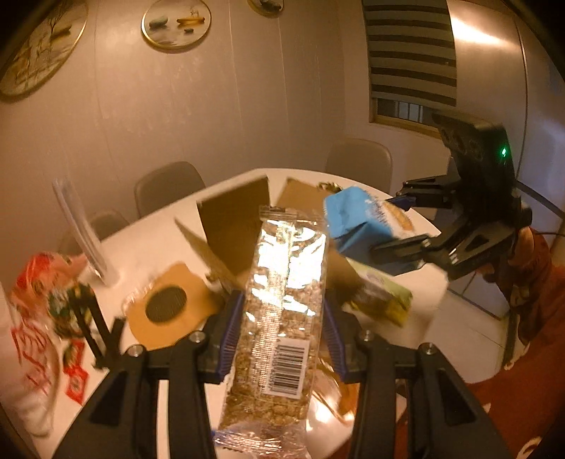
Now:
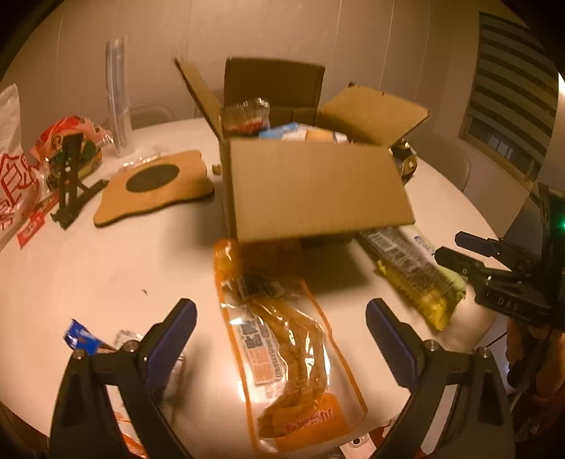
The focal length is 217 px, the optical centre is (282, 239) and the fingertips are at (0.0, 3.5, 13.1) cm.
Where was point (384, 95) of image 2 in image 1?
[318, 191]
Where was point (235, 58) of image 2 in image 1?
[202, 200]
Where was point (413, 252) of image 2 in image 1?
[370, 287]
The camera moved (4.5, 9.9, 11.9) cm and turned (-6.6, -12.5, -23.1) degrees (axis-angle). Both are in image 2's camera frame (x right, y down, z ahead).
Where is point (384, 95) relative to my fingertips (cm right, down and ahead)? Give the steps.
In image 1: (318, 191)
Lens distortion: too large to triangulate
Depth ≈ 19.2 cm
Right of the camera ≈ 12.0 cm
Down from the camera ≈ -16.9 cm
From the fingertips = (right, down, depth) - fingertips = (12.0, -16.9, 19.2) - (0.0, 3.5, 13.1) = (12.0, -20.4, 6.1) cm
Between the fingers? no
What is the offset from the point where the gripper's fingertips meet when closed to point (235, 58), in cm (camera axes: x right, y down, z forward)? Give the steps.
In image 1: (202, 200)
Lens distortion: too large to triangulate
Depth ≈ 18.8 cm
Right of the camera ≈ -5.6 cm
Down from the camera ≈ -21.8 cm
From the fingertips = (right, down, depth) - fingertips = (-5.6, -21.8, 18.8) - (0.0, 3.5, 13.1) = (-5.6, -25.3, 5.7) cm
Between the fingers? no
